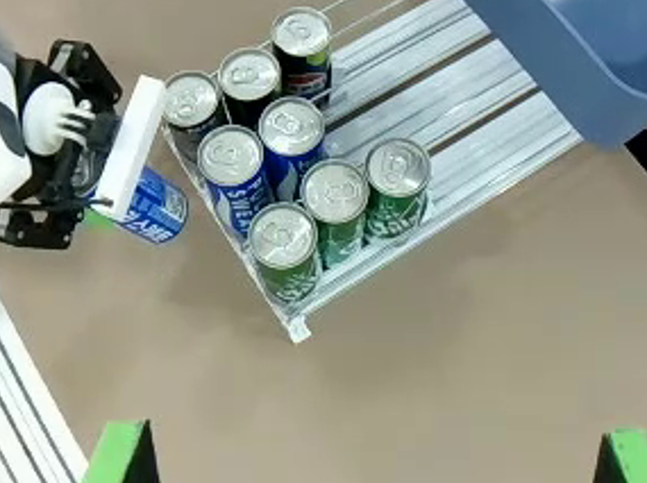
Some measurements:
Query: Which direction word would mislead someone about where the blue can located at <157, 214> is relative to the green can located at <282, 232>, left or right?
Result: Right.
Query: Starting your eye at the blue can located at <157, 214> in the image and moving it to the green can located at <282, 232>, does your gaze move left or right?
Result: Right.
